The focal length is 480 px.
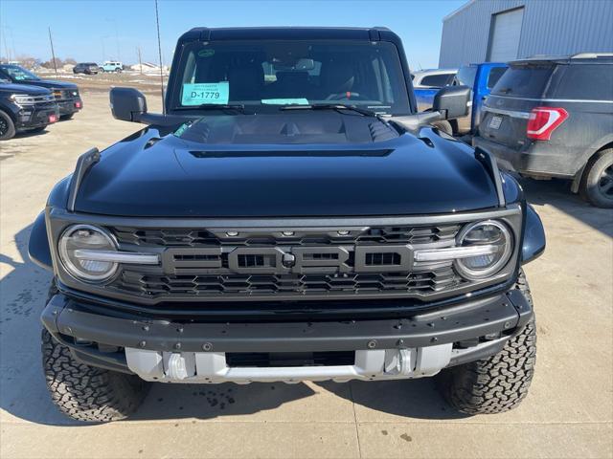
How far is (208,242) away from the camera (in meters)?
1.76

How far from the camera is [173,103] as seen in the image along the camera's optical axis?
126 inches

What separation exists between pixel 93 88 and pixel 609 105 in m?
33.1

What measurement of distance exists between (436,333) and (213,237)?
0.90m

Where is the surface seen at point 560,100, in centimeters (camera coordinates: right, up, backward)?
(301, 153, -571)

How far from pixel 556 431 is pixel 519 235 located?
119cm

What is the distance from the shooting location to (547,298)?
3.77 m

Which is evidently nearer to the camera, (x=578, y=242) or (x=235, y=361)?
(x=235, y=361)

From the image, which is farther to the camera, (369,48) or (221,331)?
(369,48)

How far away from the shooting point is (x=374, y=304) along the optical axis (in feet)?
6.07

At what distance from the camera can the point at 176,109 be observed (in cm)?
316

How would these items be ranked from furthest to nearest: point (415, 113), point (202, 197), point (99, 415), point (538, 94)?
point (538, 94)
point (415, 113)
point (99, 415)
point (202, 197)

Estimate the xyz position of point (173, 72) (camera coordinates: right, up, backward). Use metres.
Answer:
(-0.91, 1.08, -3.30)

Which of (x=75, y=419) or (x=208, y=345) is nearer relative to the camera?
(x=208, y=345)

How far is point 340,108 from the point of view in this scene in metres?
3.02

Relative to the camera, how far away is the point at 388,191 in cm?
178

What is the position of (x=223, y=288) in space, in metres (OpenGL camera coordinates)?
(-0.31, -0.22, -1.79)

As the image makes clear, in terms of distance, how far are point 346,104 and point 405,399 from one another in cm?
183

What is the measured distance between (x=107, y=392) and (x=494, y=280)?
1847 mm

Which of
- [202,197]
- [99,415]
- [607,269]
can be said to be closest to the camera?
[202,197]

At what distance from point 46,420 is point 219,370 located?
1.27 meters

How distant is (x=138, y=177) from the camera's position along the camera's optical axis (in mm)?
1894

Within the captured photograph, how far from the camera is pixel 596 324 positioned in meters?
3.38
